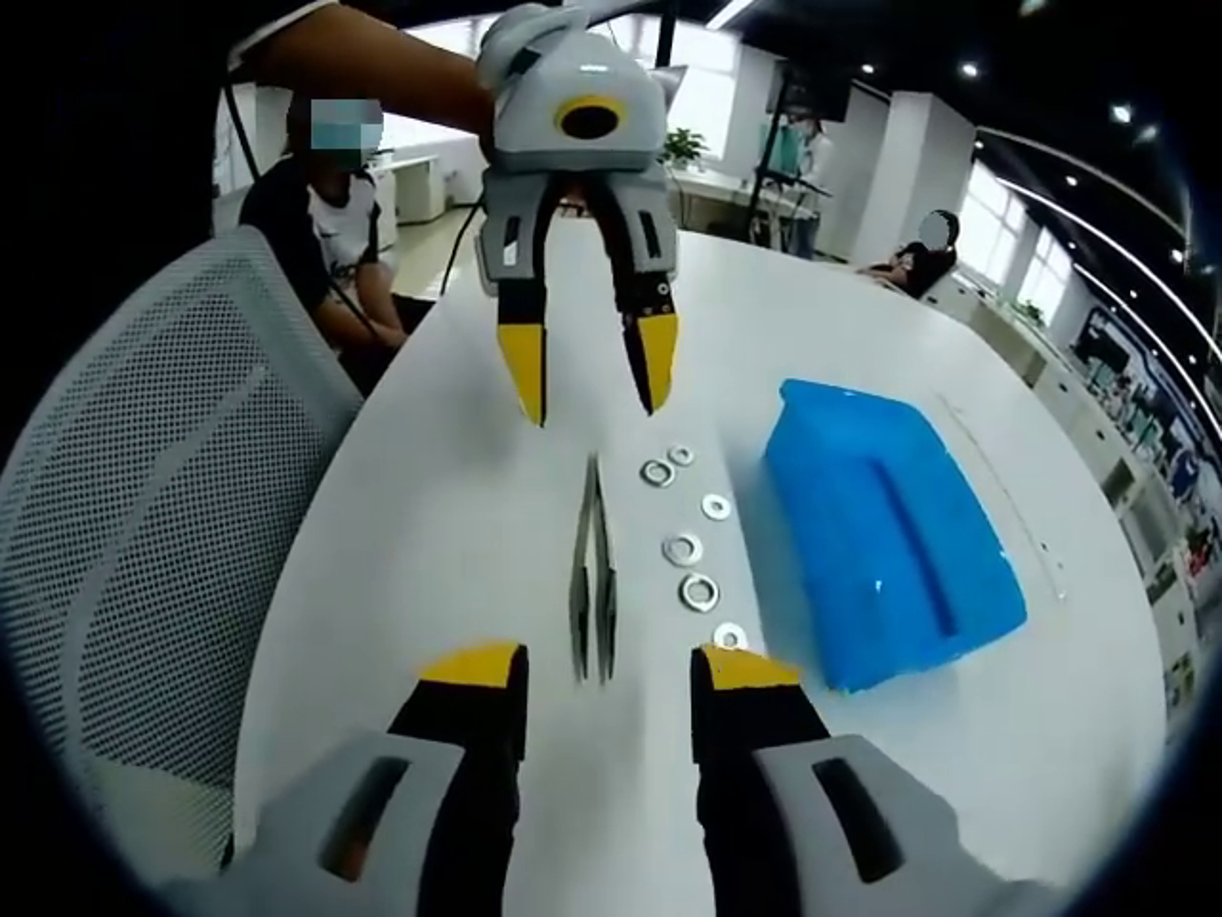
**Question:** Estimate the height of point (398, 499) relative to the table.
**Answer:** Approx. 0 millimetres.

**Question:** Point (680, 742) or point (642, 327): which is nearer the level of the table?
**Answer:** Point (680, 742).

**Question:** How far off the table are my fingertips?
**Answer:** Approx. 29 millimetres.

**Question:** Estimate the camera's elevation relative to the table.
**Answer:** Approx. 161 millimetres.

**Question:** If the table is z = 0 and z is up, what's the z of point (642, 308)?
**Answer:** Approx. 84 millimetres.

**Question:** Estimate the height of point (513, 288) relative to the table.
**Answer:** Approx. 90 millimetres.

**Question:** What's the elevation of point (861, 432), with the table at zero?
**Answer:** Approx. 27 millimetres.

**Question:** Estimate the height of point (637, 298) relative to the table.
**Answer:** Approx. 88 millimetres.

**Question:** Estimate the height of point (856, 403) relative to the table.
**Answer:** Approx. 47 millimetres.

